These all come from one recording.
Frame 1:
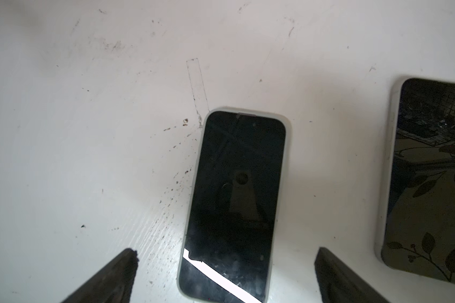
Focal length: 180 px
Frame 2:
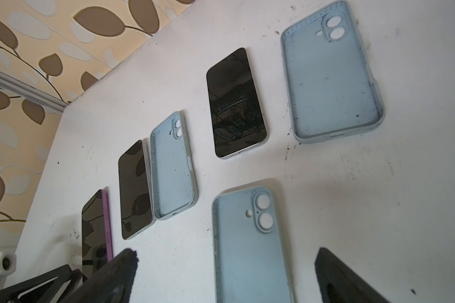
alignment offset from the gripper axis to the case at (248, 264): right 2 centimeters, down 8 centimeters
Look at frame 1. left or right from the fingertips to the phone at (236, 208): right
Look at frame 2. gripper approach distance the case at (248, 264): 5 centimeters
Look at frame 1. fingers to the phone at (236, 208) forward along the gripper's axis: 5 centimeters
